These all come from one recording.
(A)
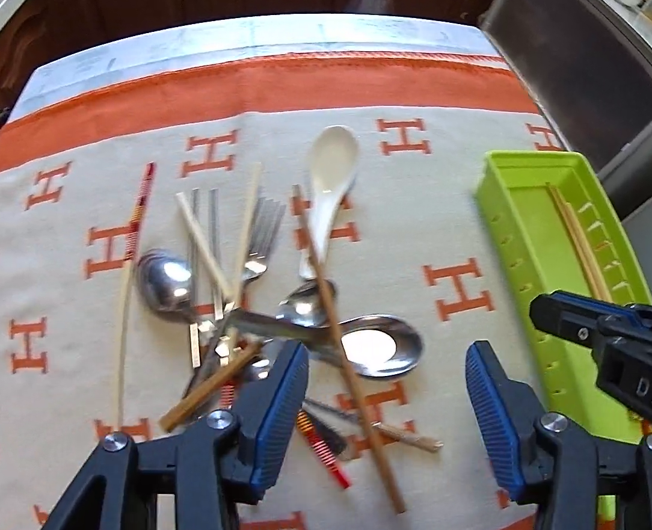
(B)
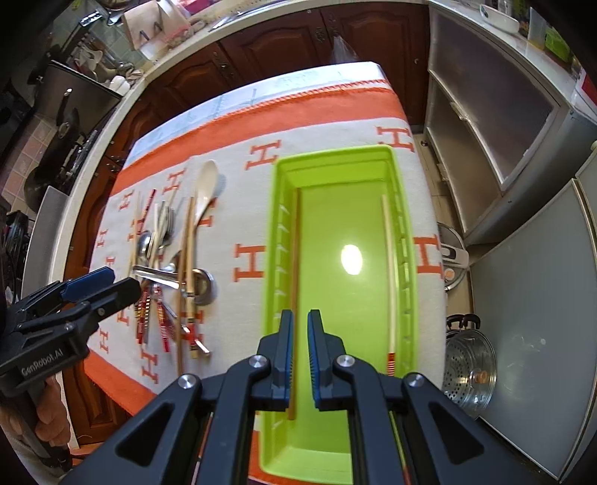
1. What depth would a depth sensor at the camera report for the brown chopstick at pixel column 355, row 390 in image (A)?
~22.9 cm
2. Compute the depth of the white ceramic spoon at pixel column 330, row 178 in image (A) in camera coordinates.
~28.4 cm
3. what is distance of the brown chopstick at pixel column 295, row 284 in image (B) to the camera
~21.9 cm
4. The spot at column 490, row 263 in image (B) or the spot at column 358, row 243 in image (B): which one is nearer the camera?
the spot at column 358, row 243 in image (B)
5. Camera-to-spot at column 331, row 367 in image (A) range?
~23.8 cm
